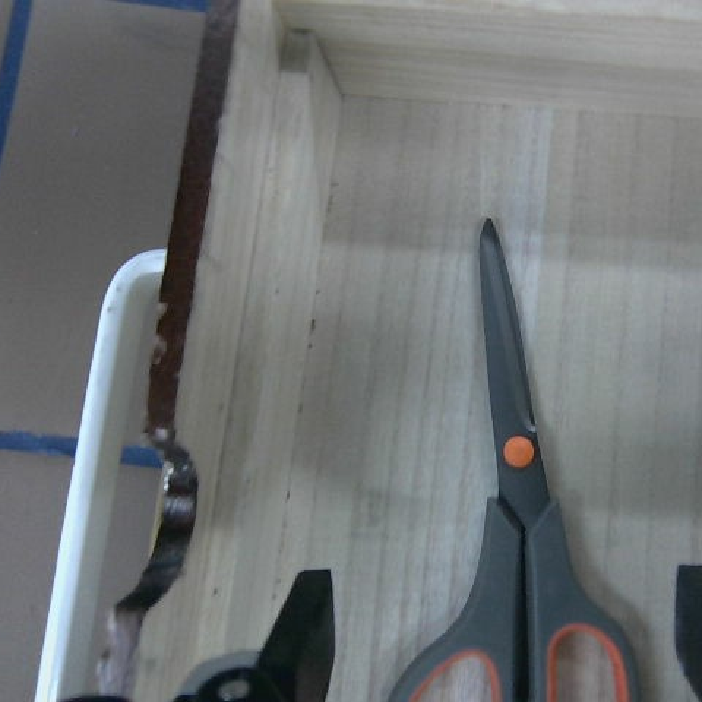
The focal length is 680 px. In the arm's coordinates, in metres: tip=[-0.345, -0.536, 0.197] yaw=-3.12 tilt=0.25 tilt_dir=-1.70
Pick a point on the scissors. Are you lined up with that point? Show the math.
Scissors: at (527, 600)
Spot straight below the gripper: (475, 548)
Offset right in the picture ≈ 0.019 m
Offset up in the picture ≈ -0.018 m
Picture right, in the arm's axes = (cos(yaw), sin(yaw)) = (cos(-3.12), sin(-3.12)) = (-1.000, -0.022)
Picture up, in the arm's axes = (-sin(yaw), cos(yaw)) = (0.022, -1.000)
Move = offset right * picture right + offset up * picture up = 0.019 * (-1.000, -0.022) + (-0.018) * (0.022, -1.000) = (-0.019, 0.018) m
Target = tip + move = (-0.345, -0.536) + (-0.019, 0.018) = (-0.364, -0.518) m
Length of the move = sqrt((-0.019)^2 + 0.018^2) = 0.026 m
Lined up (within 0.02 m)? 0.026 >= 0.02, so no
